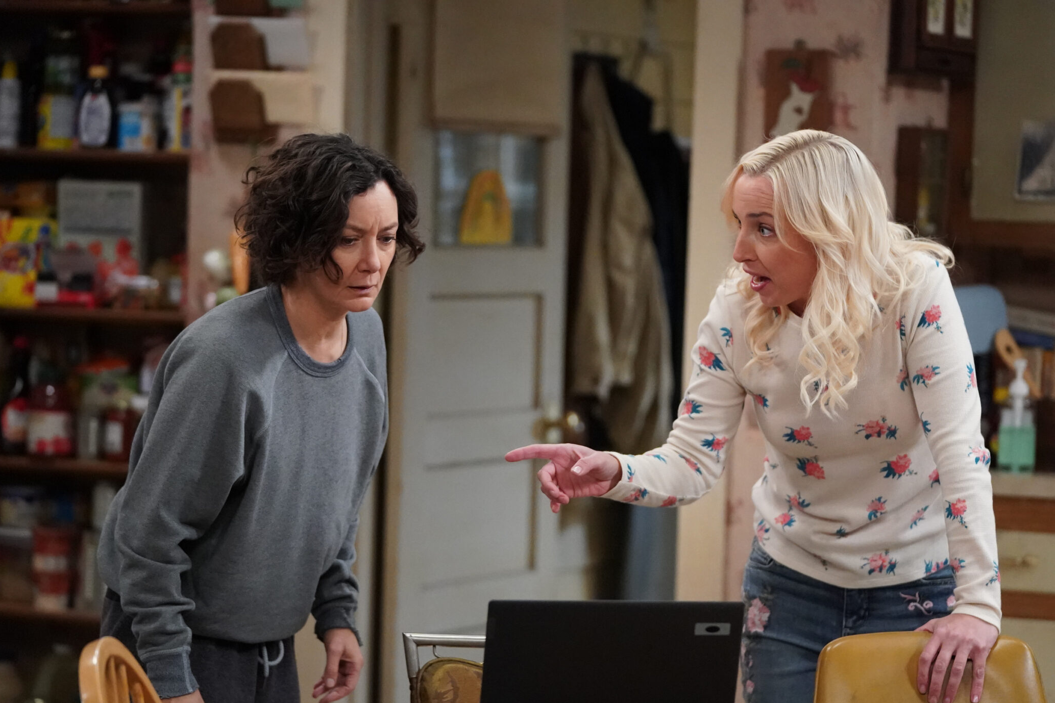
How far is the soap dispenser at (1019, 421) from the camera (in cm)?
750.0
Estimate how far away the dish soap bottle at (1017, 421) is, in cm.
750.0
